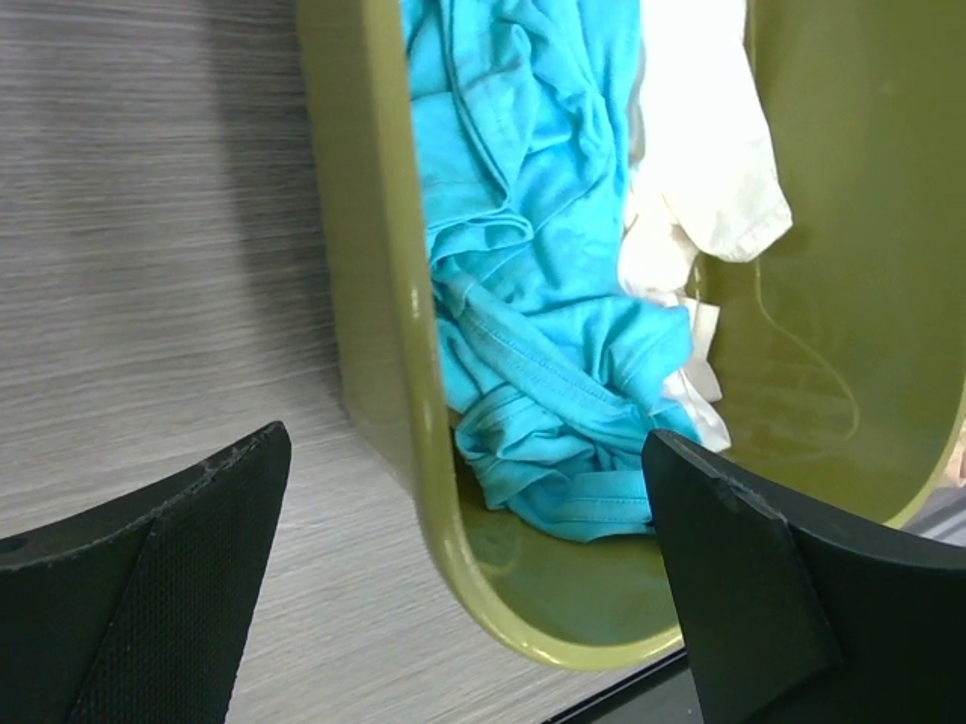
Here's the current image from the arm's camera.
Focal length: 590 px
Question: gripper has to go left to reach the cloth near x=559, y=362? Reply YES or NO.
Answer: NO.

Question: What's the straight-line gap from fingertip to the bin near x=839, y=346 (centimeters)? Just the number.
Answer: 25.5

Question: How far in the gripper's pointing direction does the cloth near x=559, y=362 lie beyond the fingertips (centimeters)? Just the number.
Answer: 8.7

